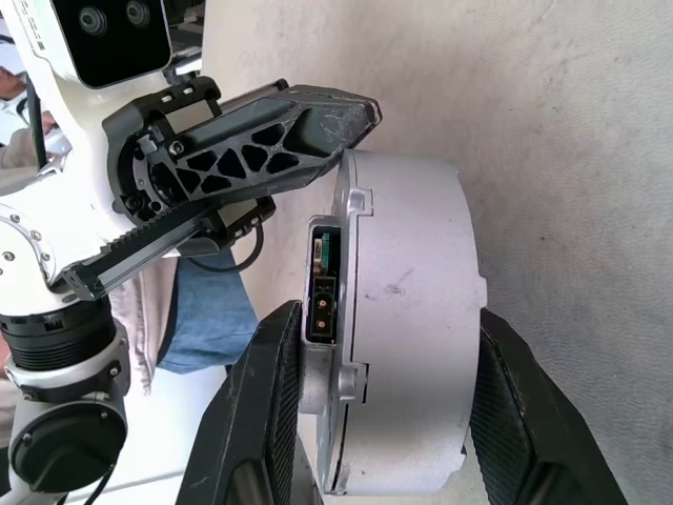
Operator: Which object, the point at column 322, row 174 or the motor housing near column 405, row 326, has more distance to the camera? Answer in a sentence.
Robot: Of the point at column 322, row 174 and the motor housing near column 405, row 326, the camera is farther from the point at column 322, row 174.
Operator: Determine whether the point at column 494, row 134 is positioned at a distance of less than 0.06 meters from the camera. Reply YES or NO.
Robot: NO
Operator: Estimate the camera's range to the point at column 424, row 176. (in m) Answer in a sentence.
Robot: Measured from the camera, the point at column 424, row 176 is 0.089 meters away.
